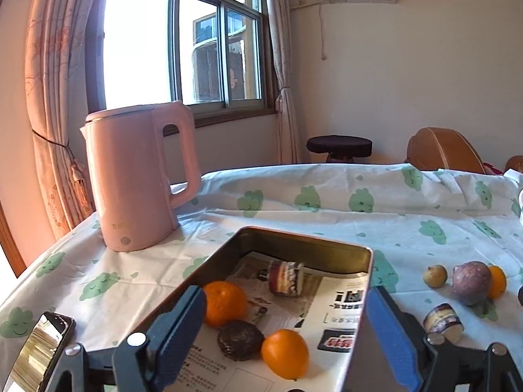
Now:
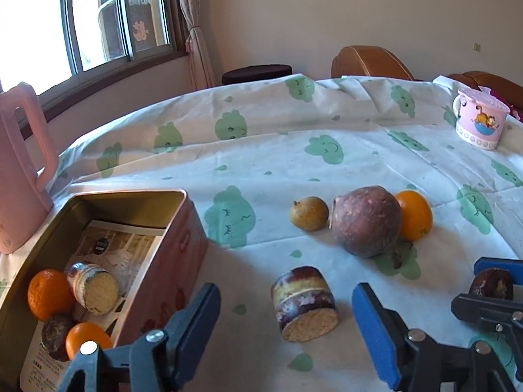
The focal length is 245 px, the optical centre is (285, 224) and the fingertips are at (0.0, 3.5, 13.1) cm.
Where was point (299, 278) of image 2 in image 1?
[445, 309]
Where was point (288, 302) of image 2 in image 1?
[442, 321]
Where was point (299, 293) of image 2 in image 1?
[447, 316]
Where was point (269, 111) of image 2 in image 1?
[390, 194]
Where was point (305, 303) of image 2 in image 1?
[451, 321]
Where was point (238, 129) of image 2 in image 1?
[366, 204]
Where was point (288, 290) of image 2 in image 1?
[440, 315]
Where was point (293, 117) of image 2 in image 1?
[408, 202]
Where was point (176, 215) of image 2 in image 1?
[372, 264]
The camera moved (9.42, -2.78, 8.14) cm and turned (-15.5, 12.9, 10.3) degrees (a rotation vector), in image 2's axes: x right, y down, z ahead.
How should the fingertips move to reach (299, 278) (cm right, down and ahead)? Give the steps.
Same point in image 1: (445, 309)
Lens distortion: too large to triangulate
Estimated depth ≈ 12.3 cm
Right of the camera = (x − centre x) × depth / focal length = (299 − 285) × 12.3 / 245 = 0.7 cm
Down from the camera = (y − centre y) × depth / focal length = (278 − 224) × 12.3 / 245 = 2.7 cm
From the fingertips = (right, down, depth) − fingertips = (0.7, 2.7, 12.3) − (0.0, 3.5, 13.1) = (0.7, -0.8, -0.8) cm
Between the fingers? yes
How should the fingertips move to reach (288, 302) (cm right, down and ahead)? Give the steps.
Same point in image 1: (442, 321)
Lens distortion: too large to triangulate
Estimated depth ≈ 11.5 cm
Right of the camera ≈ 0.2 cm
Down from the camera ≈ 3.8 cm
From the fingertips = (right, down, depth) − fingertips = (0.2, 3.8, 11.5) − (0.0, 3.5, 13.1) = (0.2, 0.3, -1.6) cm
Between the fingers? yes
